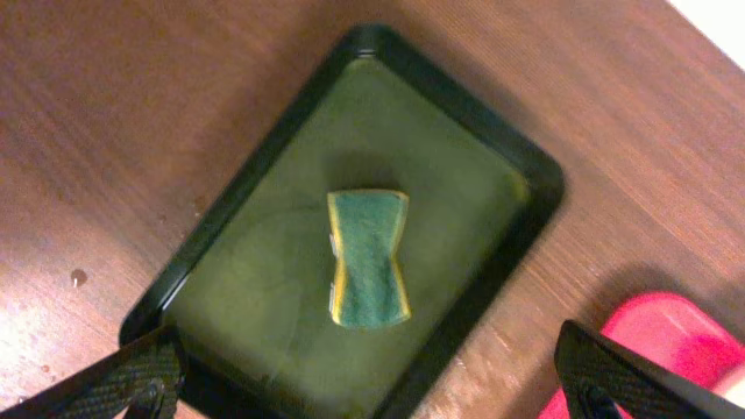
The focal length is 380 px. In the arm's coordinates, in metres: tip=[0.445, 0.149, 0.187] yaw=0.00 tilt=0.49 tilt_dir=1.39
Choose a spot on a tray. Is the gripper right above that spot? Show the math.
Tray: pixel (384, 127)
Spot straight below the gripper: (348, 265)
Gap right in the picture: about 0.027 m
Gap up in the picture: about 0.101 m
Picture right, in the arm's axes = (cos(yaw), sin(yaw)) = (cos(0.00), sin(0.00)) = (1.000, 0.000)
Picture up, in the arm's axes = (-sin(yaw), cos(yaw)) = (0.000, 1.000)
Move = gap right * picture right + gap up * picture up = 0.027 * (1.000, 0.000) + 0.101 * (0.000, 1.000) = (0.027, 0.101) m
New position = tip + move = (0.445, 0.149) + (0.027, 0.101) = (0.472, 0.250) m
Length of the move = sqrt(0.027^2 + 0.101^2) = 0.105 m
Lined up (within 0.02 m)? 0.105 >= 0.02, so no
